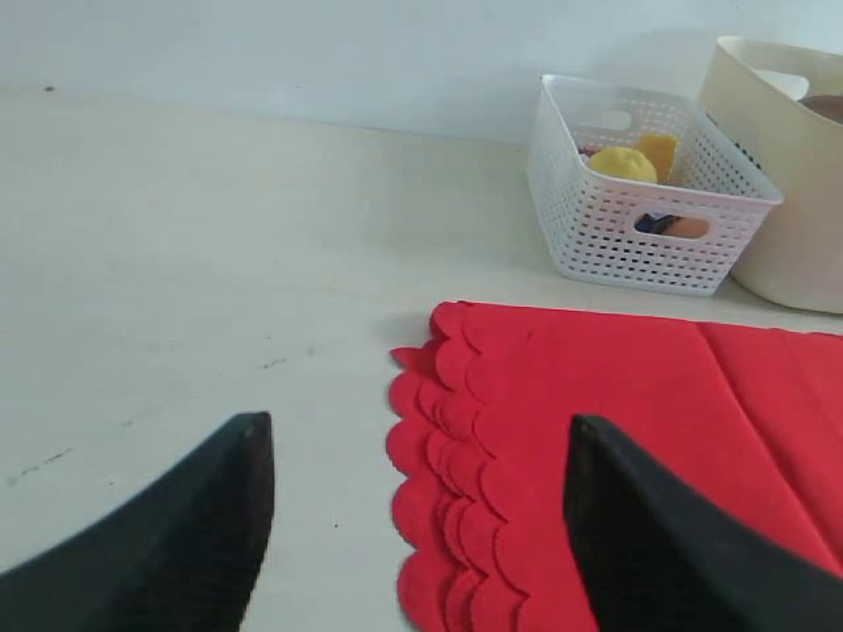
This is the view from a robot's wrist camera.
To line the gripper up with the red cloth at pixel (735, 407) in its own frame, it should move 7 inches right and 5 inches down.
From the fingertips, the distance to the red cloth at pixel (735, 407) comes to 13 inches.
